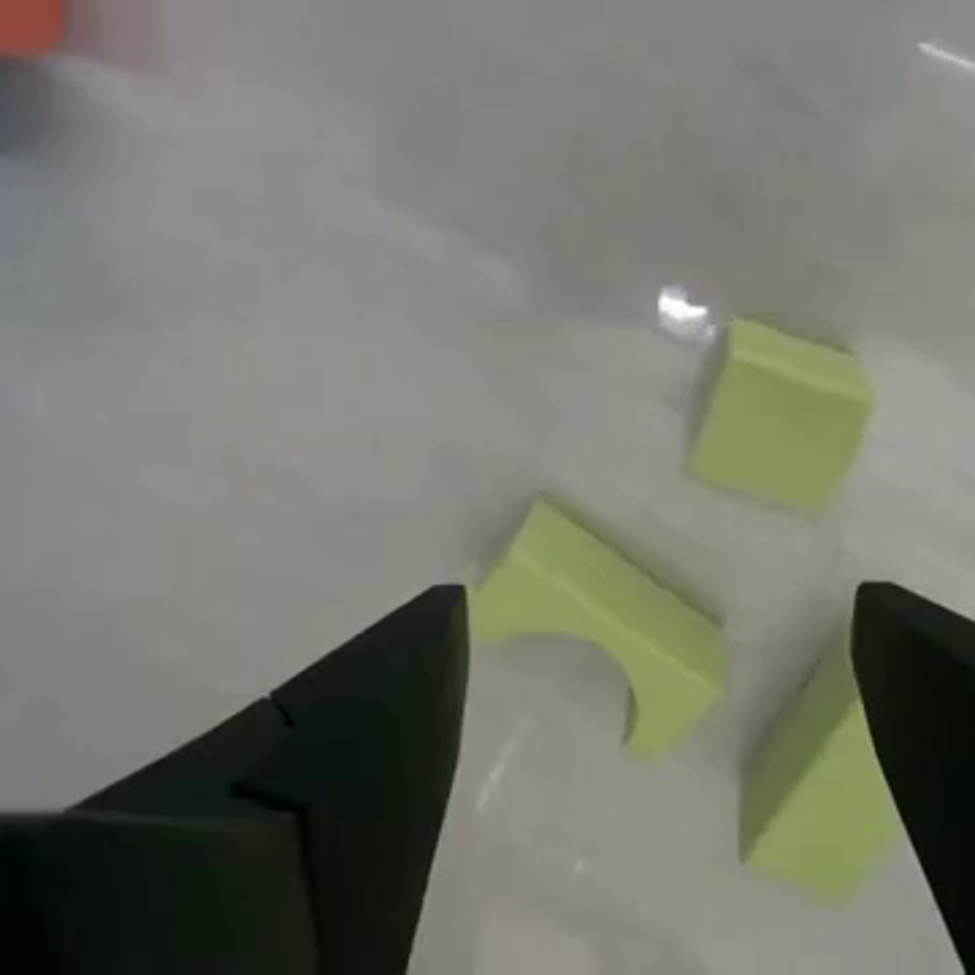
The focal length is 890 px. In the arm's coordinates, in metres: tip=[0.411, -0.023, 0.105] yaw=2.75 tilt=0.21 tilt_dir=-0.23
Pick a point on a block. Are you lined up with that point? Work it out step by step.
Block: pixel (564, 591)
Spot straight below the gripper: (731, 430)
Error right in the picture: about -0.035 m
Error up in the picture: about -0.041 m
Picture right, in the arm's axes = (cos(yaw), sin(yaw)) = (cos(2.75), sin(2.75)) = (-0.924, 0.382)
Picture up, in the arm's axes = (-sin(yaw), cos(yaw)) = (-0.382, -0.924)
Move = error right * picture right + error up * picture up = -0.035 * (-0.924, 0.382) + (-0.041) * (-0.382, -0.924) = (0.048, 0.025) m
New position = tip + move = (0.411, -0.023) + (0.048, 0.025) = (0.459, 0.002) m
Length of the move = sqrt(0.048^2 + 0.025^2) = 0.054 m
Lined up (within 0.02 m)? 0.054 >= 0.02, so no
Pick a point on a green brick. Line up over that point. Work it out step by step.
Green brick: pixel (816, 803)
Spot straight below the gripper: (731, 430)
Error right in the picture: about 0.026 m
Error up in the picture: about -0.094 m
Picture right, in the arm's axes = (cos(yaw), sin(yaw)) = (cos(2.75), sin(2.75)) = (-0.924, 0.382)
Picture up, in the arm's axes = (-sin(yaw), cos(yaw)) = (-0.382, -0.924)
Move = error right * picture right + error up * picture up = 0.026 * (-0.924, 0.382) + (-0.094) * (-0.382, -0.924) = (0.012, 0.097) m
New position = tip + move = (0.411, -0.023) + (0.012, 0.097) = (0.423, 0.074) m
Length of the move = sqrt(0.012^2 + 0.097^2) = 0.098 m
Already lined up (within 0.02 m)? 0.098 >= 0.02, so no
